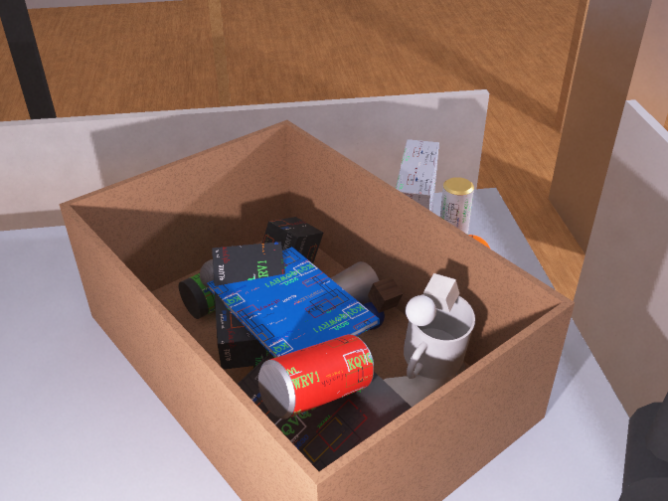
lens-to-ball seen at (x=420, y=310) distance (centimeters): 93.2
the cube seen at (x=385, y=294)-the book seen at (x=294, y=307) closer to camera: book
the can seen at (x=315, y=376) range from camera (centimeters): 79.1
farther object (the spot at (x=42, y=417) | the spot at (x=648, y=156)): spot at (x=648, y=156)
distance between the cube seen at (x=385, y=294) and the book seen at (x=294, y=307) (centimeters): 19.7
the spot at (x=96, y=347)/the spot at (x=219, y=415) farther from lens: spot at (x=96, y=347)
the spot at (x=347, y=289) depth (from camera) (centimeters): 114.2
